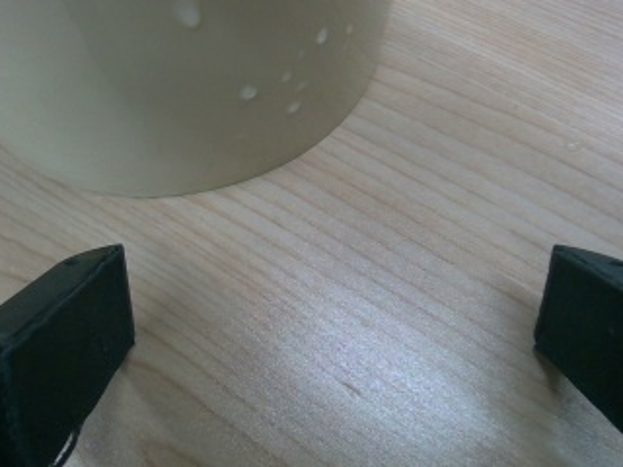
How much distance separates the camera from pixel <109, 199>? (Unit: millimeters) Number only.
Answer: 112
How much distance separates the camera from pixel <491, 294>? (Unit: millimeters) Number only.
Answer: 104
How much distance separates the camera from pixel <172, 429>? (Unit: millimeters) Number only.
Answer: 88
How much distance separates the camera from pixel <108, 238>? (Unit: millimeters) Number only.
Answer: 108
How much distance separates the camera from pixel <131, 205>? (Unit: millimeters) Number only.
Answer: 112
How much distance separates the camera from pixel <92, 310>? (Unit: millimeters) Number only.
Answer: 69
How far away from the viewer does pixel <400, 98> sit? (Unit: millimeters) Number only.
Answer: 131
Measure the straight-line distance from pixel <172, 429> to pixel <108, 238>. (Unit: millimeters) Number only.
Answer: 50
